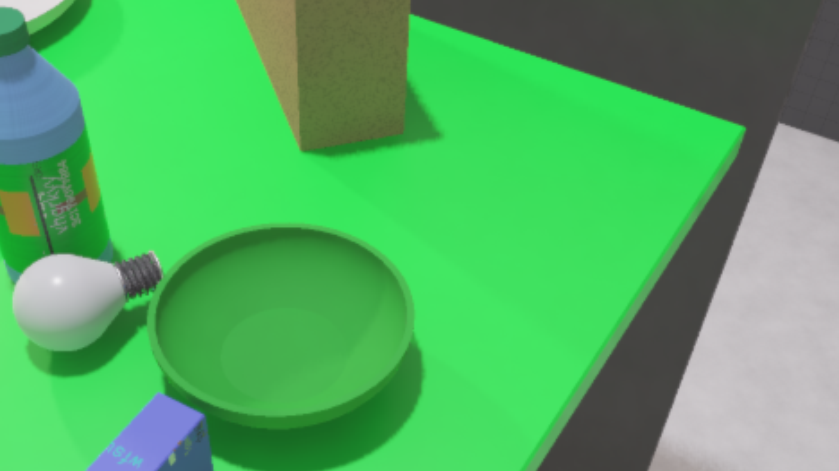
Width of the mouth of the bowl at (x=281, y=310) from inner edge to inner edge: 14.3 cm
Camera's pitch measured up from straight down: 48 degrees
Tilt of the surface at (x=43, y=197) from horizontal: 90 degrees
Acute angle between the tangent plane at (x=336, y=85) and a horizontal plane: 90 degrees
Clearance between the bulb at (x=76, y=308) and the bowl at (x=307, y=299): 0.6 cm
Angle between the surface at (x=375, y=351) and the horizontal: 34 degrees
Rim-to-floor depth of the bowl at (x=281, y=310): 3.7 cm
